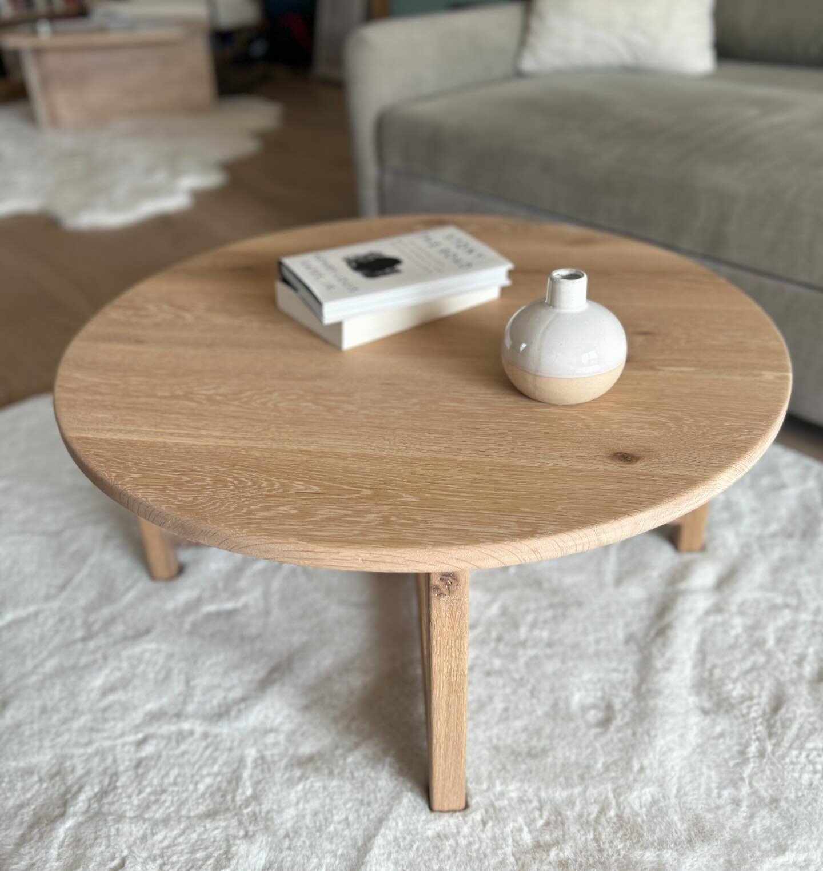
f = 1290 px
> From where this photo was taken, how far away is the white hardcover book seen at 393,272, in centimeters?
Roughly 148.9 cm.
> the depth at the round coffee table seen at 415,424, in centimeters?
About 129.1 cm from the camera.
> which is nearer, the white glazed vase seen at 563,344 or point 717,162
Closer: the white glazed vase seen at 563,344
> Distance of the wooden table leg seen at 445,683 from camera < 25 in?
Nope
